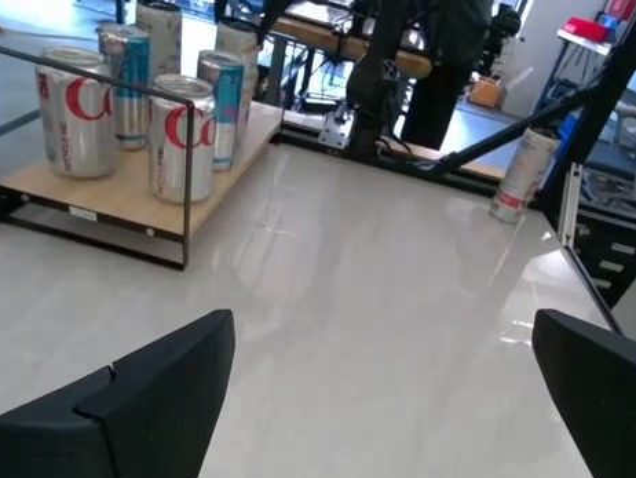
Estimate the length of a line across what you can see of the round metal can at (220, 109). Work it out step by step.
Physical size ≈ 13.9 cm
Endpoints: (220, 51), (220, 170)
Size in pixels = 170 − 51 = 119 px
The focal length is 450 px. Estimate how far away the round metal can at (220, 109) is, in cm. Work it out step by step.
Distance = focal length × physical size / size in pixels = 450 × 13.9 / 119 = 52.6 cm
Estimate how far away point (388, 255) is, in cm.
61.3
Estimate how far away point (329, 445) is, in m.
0.354
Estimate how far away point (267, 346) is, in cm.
42.2
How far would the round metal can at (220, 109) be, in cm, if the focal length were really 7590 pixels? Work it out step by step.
Distance = focal length × physical size / size in pixels = 7590 × 13.9 / 119 = 886.6 cm
